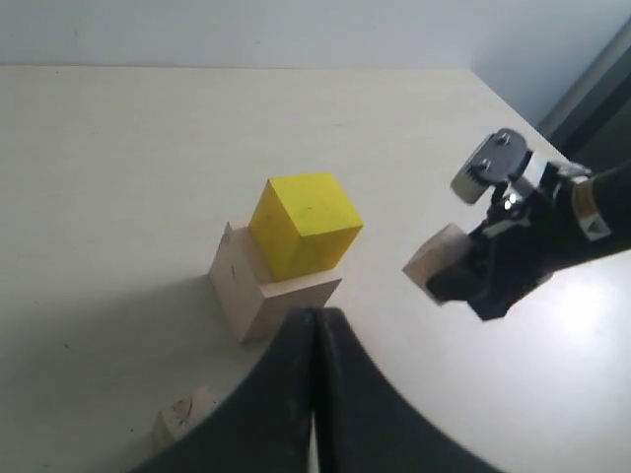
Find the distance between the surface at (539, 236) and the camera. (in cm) 34.0 cm
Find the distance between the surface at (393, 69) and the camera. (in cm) 91.9 cm
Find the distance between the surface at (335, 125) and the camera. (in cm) 71.9 cm
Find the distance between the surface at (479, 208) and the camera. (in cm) 70.3 cm
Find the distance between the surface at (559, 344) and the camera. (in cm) 56.7 cm
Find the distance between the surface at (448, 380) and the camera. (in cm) 47.7 cm
